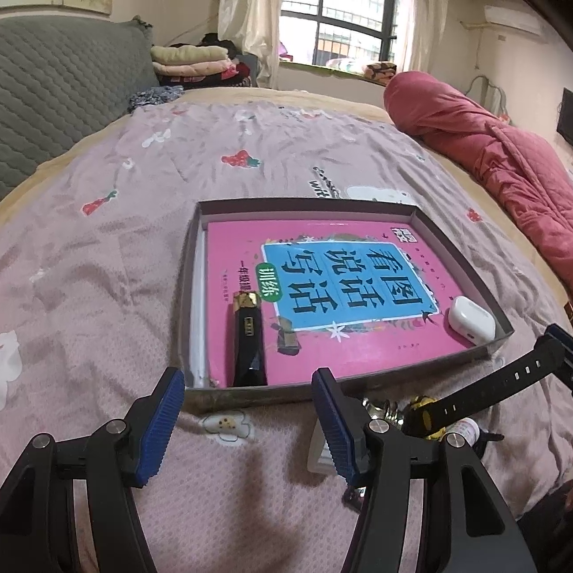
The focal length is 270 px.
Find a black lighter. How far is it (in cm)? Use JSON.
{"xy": [246, 303], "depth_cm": 20.3}
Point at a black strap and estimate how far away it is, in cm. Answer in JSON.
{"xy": [449, 407], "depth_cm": 12.7}
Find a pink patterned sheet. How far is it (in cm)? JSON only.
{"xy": [62, 313], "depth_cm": 21.5}
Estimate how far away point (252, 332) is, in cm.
18.5
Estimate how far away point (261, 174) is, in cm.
41.7
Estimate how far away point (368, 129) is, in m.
0.679
